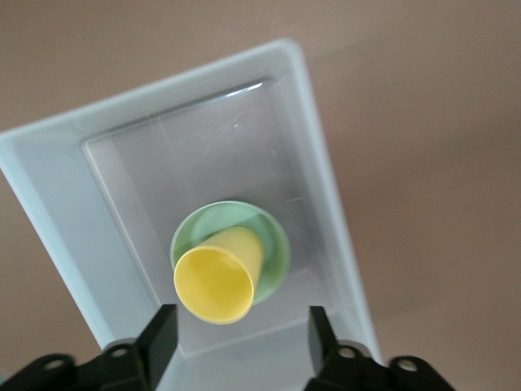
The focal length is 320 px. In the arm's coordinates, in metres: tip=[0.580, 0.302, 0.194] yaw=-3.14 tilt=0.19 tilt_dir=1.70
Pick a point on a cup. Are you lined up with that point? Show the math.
Cup: pixel (216, 274)
Where the gripper would land: (249, 205)
Error right in the image ≈ -0.031 m
Error up in the image ≈ -0.045 m
Image right, in the arm's axes = (cos(yaw), sin(yaw)) = (cos(-3.14), sin(-3.14)) = (-1.000, -0.002)
Image up, in the arm's axes = (-sin(yaw), cos(yaw)) = (0.002, -1.000)
Move = error right × image right + error up × image up = -0.031 × (-1.000, -0.002) + (-0.045) × (0.002, -1.000) = (0.031, 0.045) m
Target = tip + move = (0.580, 0.302) + (0.031, 0.045) = (0.611, 0.347) m
Distance to move = √(0.031² + 0.045²) = 0.055 m
Lined up (within 0.02 m)? 0.055 ≥ 0.02, so no
